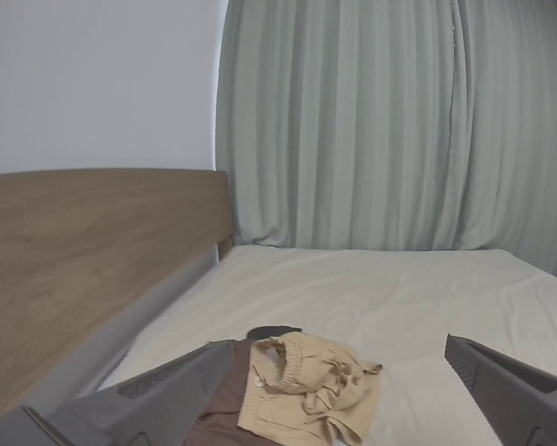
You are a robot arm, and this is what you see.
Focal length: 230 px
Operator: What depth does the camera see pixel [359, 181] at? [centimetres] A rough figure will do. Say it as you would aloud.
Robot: One hundred thirty-four centimetres.
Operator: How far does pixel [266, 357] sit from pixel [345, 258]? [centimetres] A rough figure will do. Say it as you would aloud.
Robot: Ninety centimetres.
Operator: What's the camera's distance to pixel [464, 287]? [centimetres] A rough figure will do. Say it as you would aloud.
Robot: Seventy-eight centimetres.
